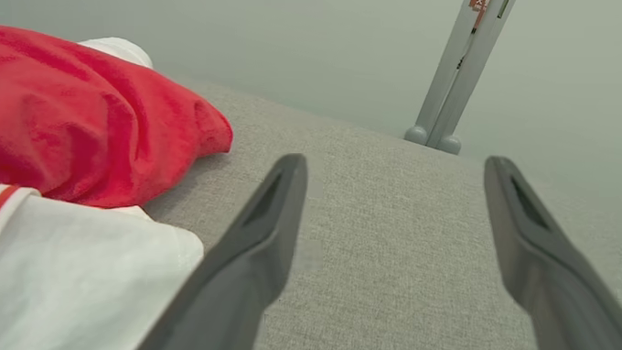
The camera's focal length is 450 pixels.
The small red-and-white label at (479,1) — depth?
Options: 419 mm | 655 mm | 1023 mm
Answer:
655 mm
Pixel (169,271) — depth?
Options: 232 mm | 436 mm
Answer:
232 mm
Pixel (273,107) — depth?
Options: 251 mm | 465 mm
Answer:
465 mm
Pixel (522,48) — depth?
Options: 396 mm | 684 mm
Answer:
684 mm
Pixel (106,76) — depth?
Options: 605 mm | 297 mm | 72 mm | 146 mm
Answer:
297 mm
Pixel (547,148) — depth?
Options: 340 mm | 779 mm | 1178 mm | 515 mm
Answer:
779 mm
